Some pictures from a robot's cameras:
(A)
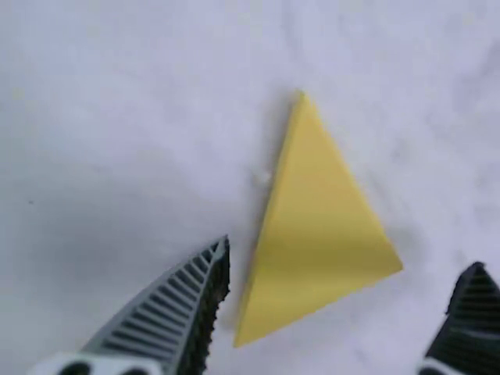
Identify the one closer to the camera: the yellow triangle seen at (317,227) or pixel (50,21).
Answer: pixel (50,21)
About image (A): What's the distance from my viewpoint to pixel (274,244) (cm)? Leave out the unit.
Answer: 11.8
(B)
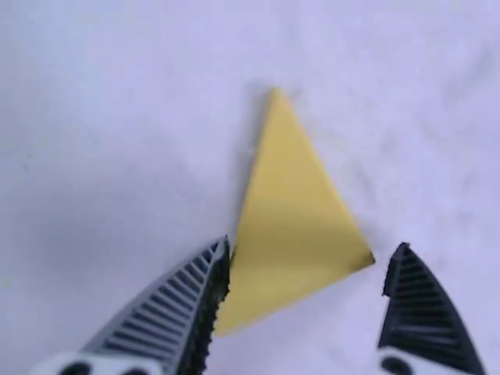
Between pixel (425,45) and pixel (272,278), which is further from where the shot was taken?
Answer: pixel (272,278)
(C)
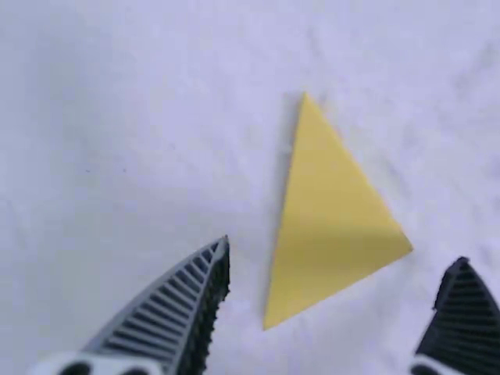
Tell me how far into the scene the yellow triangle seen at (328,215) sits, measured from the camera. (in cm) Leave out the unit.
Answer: 13.9
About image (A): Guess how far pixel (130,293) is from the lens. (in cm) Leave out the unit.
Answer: 13.2
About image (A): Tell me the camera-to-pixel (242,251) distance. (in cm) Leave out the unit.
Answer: 12.5
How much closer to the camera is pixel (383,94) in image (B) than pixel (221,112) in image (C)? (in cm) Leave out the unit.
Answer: 3.4
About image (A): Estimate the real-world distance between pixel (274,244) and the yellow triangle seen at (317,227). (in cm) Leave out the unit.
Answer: 1.5
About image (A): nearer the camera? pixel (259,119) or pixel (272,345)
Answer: pixel (259,119)
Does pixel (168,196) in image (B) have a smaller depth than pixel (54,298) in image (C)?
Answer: Yes.
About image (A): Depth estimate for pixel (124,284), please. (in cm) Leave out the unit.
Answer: 13.0
